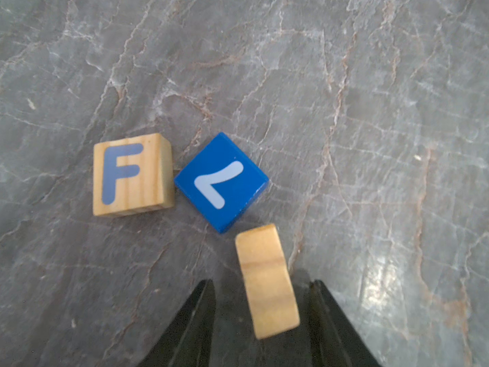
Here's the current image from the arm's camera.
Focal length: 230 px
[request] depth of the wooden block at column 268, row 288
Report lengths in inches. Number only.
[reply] 3.4
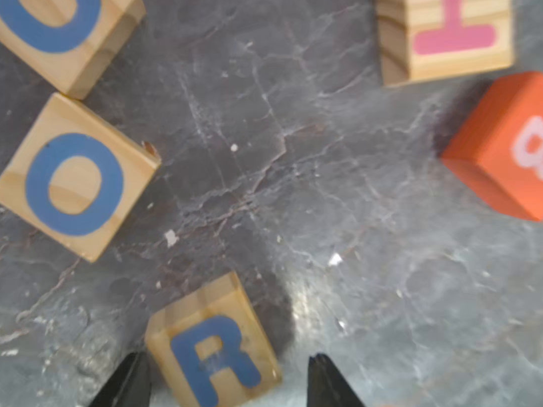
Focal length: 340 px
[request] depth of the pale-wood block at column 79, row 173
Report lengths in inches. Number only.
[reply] 3.3
